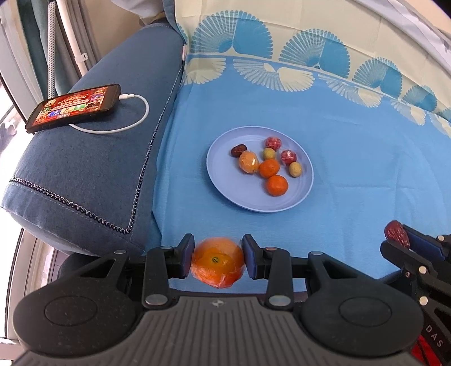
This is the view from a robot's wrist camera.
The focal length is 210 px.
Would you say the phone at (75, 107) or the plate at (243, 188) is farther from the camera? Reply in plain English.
I'd go with the plate.
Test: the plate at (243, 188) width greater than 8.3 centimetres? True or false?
True
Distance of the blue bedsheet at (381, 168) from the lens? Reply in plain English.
Close to 40.2 centimetres.
